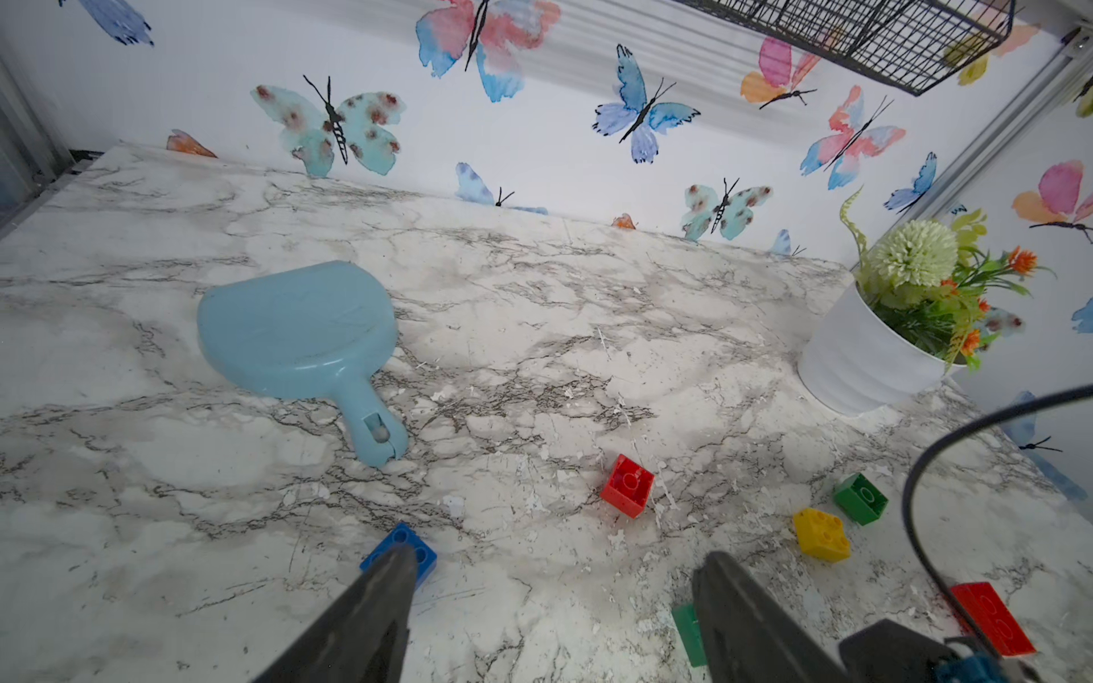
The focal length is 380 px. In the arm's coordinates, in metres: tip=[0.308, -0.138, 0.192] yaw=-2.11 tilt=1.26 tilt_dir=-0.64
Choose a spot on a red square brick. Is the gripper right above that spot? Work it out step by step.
Red square brick: at (628, 485)
Spot straight below the gripper: (462, 671)
Gap right in the picture ≈ 0.111 m
Gap up in the picture ≈ 0.111 m
Picture right, in the arm's axes = (cos(yaw), sin(yaw)) = (cos(-2.11), sin(-2.11)) = (-0.513, -0.858)
Picture up, in the arm's axes = (-sin(yaw), cos(yaw)) = (0.858, -0.513)
Move = gap right * picture right + gap up * picture up = 0.111 * (-0.513, -0.858) + 0.111 * (0.858, -0.513) = (0.038, -0.152) m
Target = tip + move = (0.308, -0.138) + (0.038, -0.152) = (0.346, -0.290) m
Distance to move = sqrt(0.038^2 + (-0.152)^2) = 0.157 m
Lined up (within 0.02 m)? 0.157 >= 0.02, so no
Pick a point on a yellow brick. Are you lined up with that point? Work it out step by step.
Yellow brick: at (821, 534)
Spot straight below the gripper: (462, 671)
Gap right in the picture ≈ 0.278 m
Gap up in the picture ≈ 0.089 m
Picture right, in the arm's axes = (cos(yaw), sin(yaw)) = (cos(-2.11), sin(-2.11)) = (-0.513, -0.858)
Picture up, in the arm's axes = (-sin(yaw), cos(yaw)) = (0.858, -0.513)
Move = gap right * picture right + gap up * picture up = 0.278 * (-0.513, -0.858) + 0.089 * (0.858, -0.513) = (-0.066, -0.284) m
Target = tip + move = (0.308, -0.138) + (-0.066, -0.284) = (0.242, -0.422) m
Distance to move = sqrt((-0.066)^2 + (-0.284)^2) = 0.292 m
Lined up (within 0.02 m)? 0.292 >= 0.02, so no
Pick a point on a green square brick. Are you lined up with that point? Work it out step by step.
Green square brick: at (860, 498)
Spot straight below the gripper: (462, 671)
Gap right in the picture ≈ 0.338 m
Gap up in the picture ≈ 0.123 m
Picture right, in the arm's axes = (cos(yaw), sin(yaw)) = (cos(-2.11), sin(-2.11)) = (-0.513, -0.858)
Picture up, in the arm's axes = (-sin(yaw), cos(yaw)) = (0.858, -0.513)
Move = gap right * picture right + gap up * picture up = 0.338 * (-0.513, -0.858) + 0.123 * (0.858, -0.513) = (-0.068, -0.353) m
Target = tip + move = (0.308, -0.138) + (-0.068, -0.353) = (0.240, -0.491) m
Distance to move = sqrt((-0.068)^2 + (-0.353)^2) = 0.359 m
Lined up (within 0.02 m)? 0.359 >= 0.02, so no
